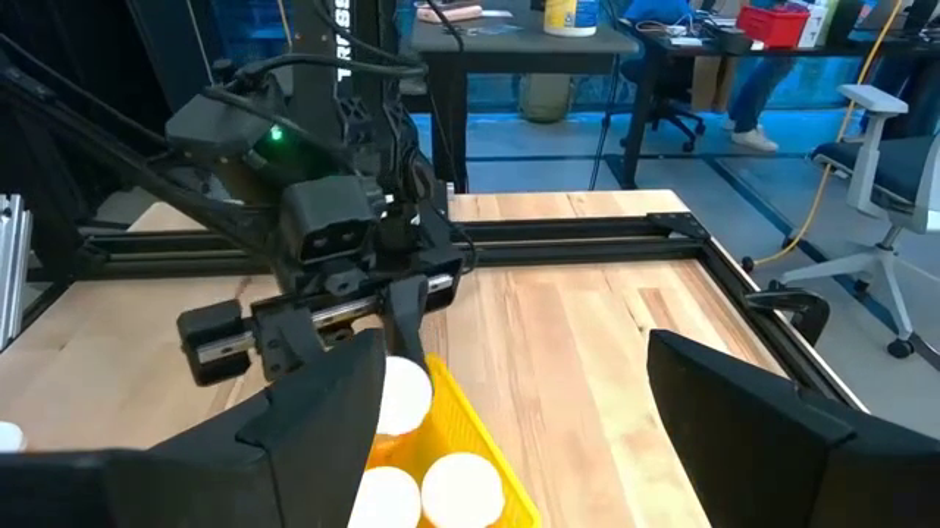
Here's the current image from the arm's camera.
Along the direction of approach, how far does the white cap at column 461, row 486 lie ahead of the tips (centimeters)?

10.8 cm.

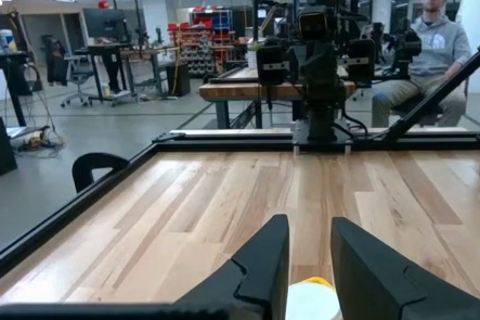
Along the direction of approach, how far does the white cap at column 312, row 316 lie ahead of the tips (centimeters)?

9.2 cm.

